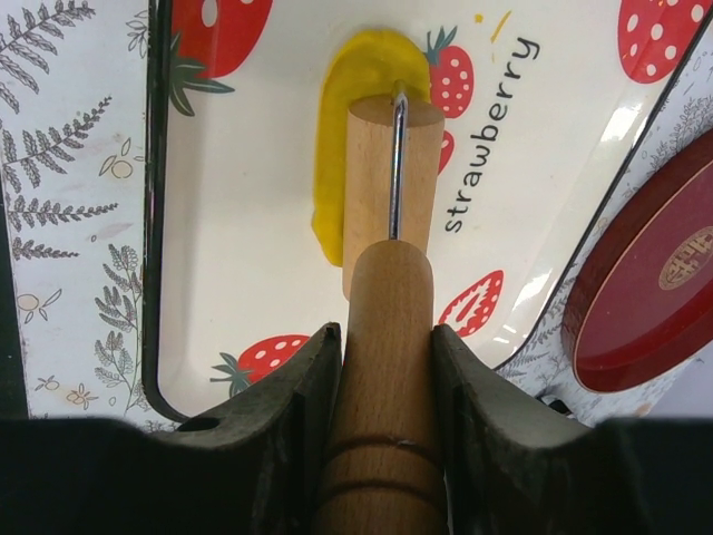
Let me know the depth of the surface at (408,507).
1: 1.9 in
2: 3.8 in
2
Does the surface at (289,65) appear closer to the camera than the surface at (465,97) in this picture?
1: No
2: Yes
2
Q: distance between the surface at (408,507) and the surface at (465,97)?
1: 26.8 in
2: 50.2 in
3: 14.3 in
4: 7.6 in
4
